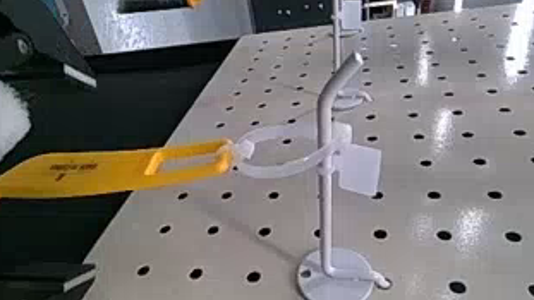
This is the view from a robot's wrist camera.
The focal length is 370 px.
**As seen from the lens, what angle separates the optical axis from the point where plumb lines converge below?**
58°

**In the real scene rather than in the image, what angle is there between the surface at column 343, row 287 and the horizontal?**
1°

